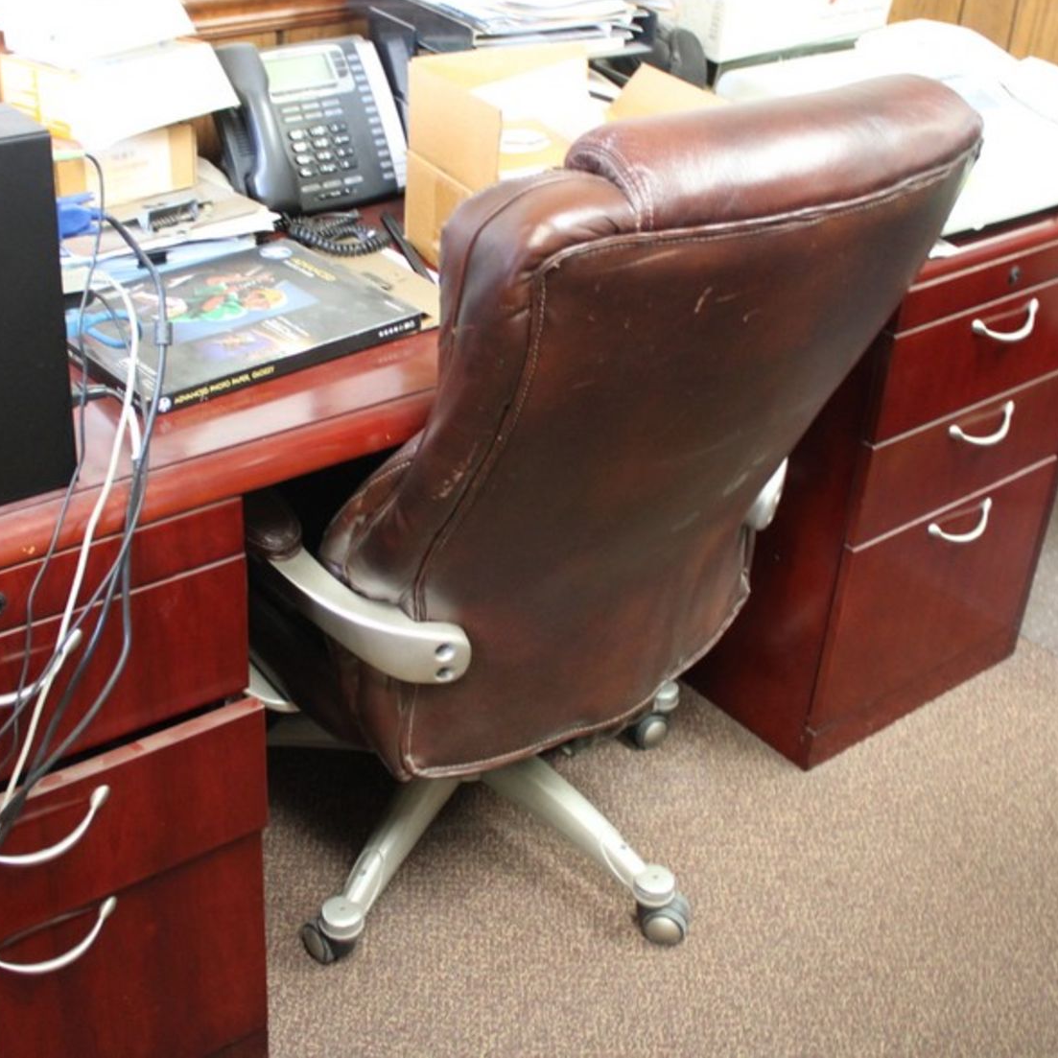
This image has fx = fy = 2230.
The magazine at (236, 321) sits 7.3 feet from the camera.
Point (169, 795) and the cardboard box at (502, 129) sit about 2.5 feet from each other.
The brown leather office chair at (594, 455) lies at a distance from the magazine at (236, 321) of about 1.5 feet.
The cardboard box at (502, 129) has a depth from the camera of 7.6 feet.
